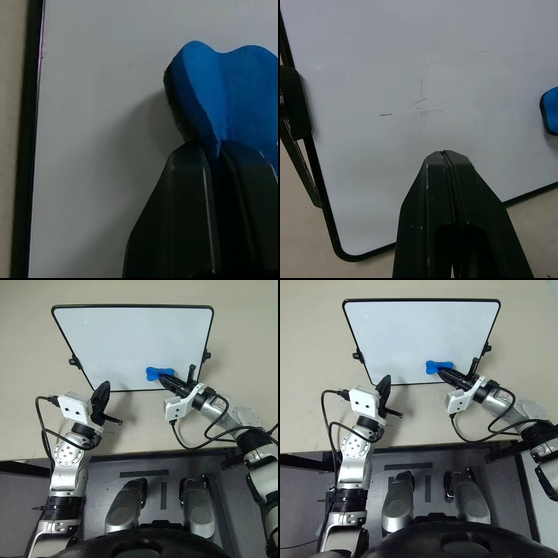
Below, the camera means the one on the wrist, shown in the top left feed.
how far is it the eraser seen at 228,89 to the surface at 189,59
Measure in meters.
0.014 m
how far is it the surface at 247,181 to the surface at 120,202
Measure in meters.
0.048 m
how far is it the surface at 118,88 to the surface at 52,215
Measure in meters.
0.043 m
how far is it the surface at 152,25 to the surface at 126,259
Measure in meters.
0.089 m
